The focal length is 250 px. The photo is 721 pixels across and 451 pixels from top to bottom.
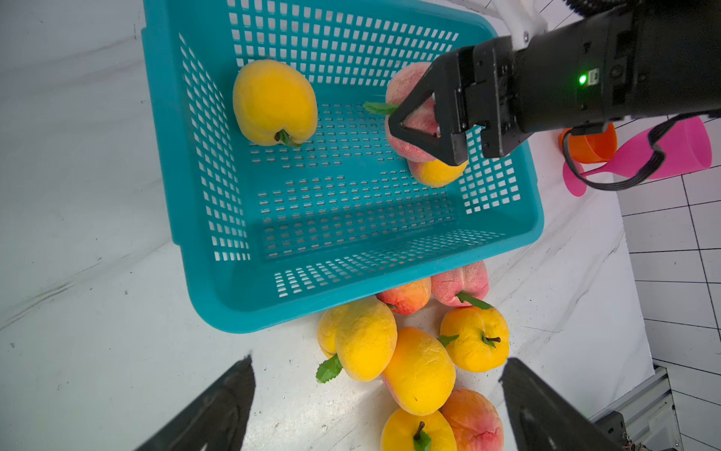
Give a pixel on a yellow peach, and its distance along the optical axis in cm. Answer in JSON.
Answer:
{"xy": [436, 173], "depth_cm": 30.1}

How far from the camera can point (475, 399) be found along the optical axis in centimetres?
29.4

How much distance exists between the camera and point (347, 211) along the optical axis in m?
0.310

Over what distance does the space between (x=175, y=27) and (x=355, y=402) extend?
1.173 ft

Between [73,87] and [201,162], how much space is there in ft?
0.549

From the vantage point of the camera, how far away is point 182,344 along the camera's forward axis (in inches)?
9.17

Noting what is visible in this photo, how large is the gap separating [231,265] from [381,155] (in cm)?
22.1

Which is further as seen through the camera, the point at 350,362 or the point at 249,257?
the point at 249,257

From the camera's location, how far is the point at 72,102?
226 millimetres

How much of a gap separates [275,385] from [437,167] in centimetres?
28.1

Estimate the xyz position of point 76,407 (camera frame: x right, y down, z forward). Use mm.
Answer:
(-235, 135, 202)

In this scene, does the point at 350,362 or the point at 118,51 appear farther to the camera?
the point at 118,51

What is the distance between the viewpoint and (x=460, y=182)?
365mm

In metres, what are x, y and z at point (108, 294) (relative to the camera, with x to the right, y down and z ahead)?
(-0.226, 0.055, 0.218)

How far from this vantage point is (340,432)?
0.274 meters

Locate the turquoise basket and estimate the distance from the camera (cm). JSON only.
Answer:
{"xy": [202, 273], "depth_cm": 16.1}

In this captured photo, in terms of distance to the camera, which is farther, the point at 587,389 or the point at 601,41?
the point at 587,389

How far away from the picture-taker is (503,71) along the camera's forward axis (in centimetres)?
15.1

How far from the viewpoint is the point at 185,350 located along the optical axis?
233mm
